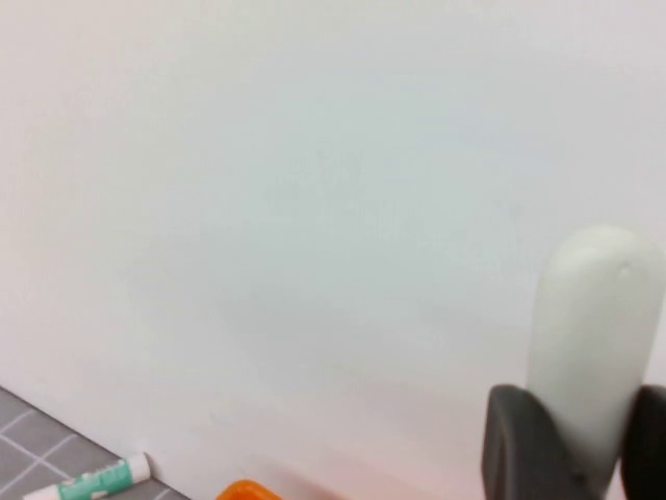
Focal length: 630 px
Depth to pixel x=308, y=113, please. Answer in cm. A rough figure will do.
26
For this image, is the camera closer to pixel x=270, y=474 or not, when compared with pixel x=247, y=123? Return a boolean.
false
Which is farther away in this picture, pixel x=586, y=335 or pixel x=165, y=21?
pixel x=165, y=21
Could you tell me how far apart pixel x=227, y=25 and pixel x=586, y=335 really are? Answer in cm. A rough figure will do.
21
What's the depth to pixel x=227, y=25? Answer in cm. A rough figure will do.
27
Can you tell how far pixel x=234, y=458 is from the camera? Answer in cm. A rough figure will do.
40
